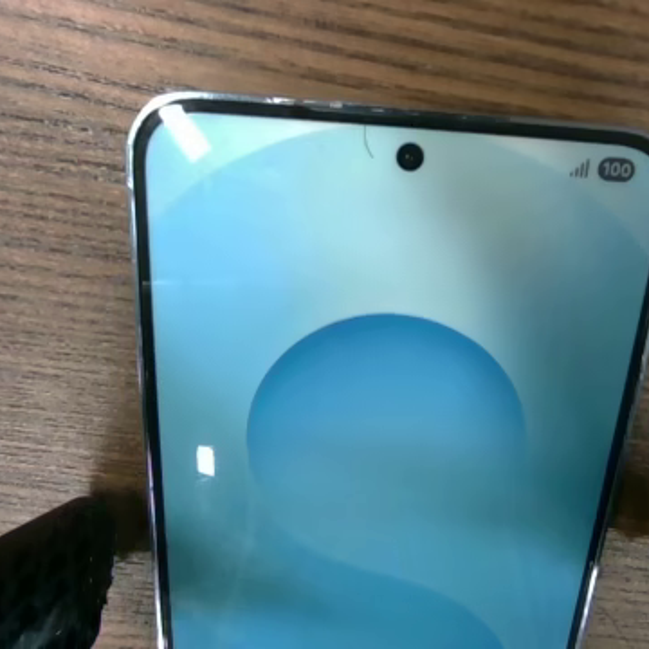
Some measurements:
[INFO] finger-to-phone at pixel (395, 361) gap (millimeters): 30
